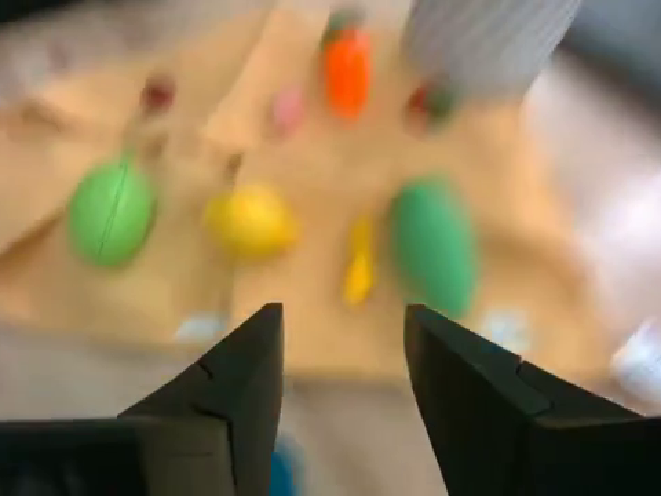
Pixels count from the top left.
Query: Does point [183, 256] lie farther from the camera than point [219, 411]? Reply YES or NO.
Result: YES
Query: Does the gap between the lens and point [573, 409] exceed 10 cm? Reply YES or NO.
Result: NO
Query: How far from the camera would you say point [646, 48] is? Measure in centimetres. No need to be exact.
Result: 45 cm
Query: If I'm looking through this camera, how far away is point [2, 28]? Measure in centimetres. No need to be exact.
Result: 41 cm
Query: I need to know if point [530, 59] is closer than 50 cm to the camera. Reply YES or NO.
Result: YES
Query: What depth would a depth sensor at the camera report for point [584, 241]? Measure in centimetres. No need to be exact.
Result: 34 cm
